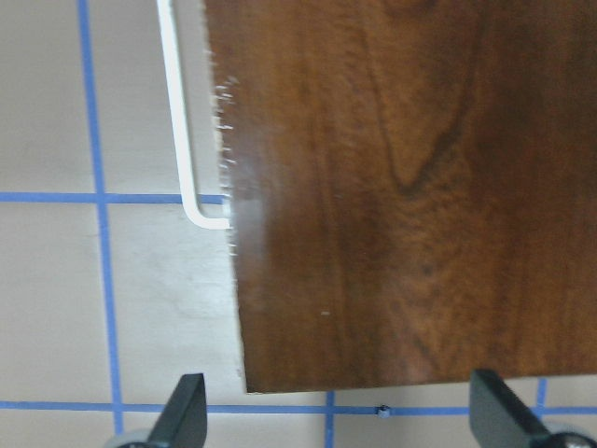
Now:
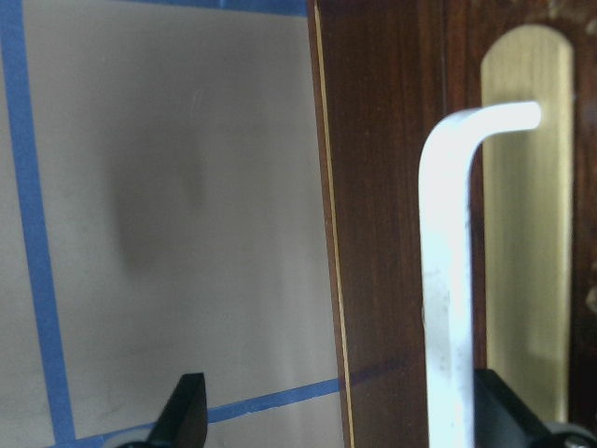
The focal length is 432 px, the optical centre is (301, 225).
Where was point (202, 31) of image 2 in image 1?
out of view
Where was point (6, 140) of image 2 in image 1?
[80, 26]
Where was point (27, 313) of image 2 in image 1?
[86, 117]
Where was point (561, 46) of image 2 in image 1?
out of view
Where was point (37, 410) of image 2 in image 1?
[88, 171]
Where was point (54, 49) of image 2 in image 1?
out of view
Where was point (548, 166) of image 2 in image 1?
out of view
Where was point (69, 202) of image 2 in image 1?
[107, 60]
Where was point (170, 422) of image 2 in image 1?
on the gripper
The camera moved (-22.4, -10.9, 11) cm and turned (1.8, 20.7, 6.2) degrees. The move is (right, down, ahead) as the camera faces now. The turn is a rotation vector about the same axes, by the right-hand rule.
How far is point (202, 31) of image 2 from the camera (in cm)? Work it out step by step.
Match in image 1: out of view, so can't triangulate
Depth ≈ 23.3 cm
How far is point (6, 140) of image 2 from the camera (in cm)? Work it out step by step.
Match in image 1: (80, 26)
Lens distortion: small
Without the rotation = (80, 26) rotated by (-1.8, -20.7, -6.2) degrees = (-199, 22)
Shift in x = -199 − 6 = -205 px
Pixels from centre = -199 − 301 = -500 px
Depth = (focal length × move right − pixels from centre × move ahead) / shift = (432 × (-22.4) − (-500) × 11) / (-205) = (-9676.8 − (-5500)) / (-205) = -4176.8 / (-205) = 20.4 cm
